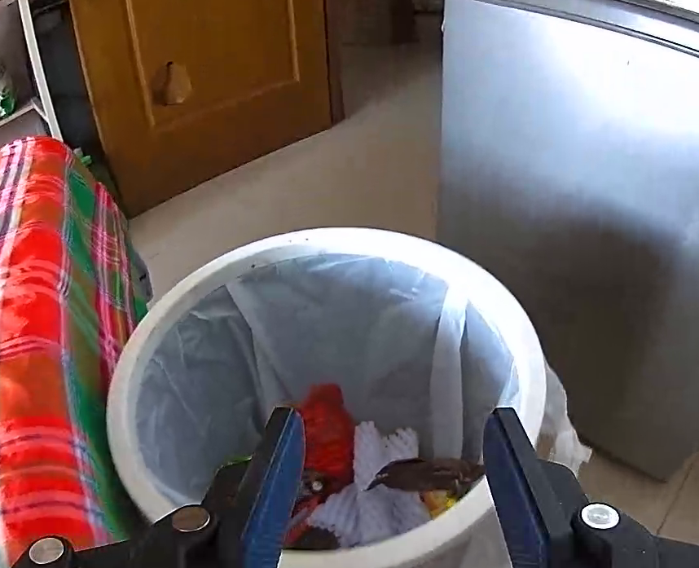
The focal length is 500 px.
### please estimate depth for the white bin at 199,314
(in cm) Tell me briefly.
The white bin at 199,314 has a depth from the camera of 33.2 cm.

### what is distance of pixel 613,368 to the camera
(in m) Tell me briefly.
The range from the camera to pixel 613,368 is 0.580 m.

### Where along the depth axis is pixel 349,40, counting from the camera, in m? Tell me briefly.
From where the picture was taken, pixel 349,40 is about 2.583 m away.

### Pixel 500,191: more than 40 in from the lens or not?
No.

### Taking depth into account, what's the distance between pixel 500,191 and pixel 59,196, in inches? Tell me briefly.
distance from pixel 500,191 to pixel 59,196 is roughly 19.5 in

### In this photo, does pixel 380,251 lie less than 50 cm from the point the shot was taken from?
Yes.

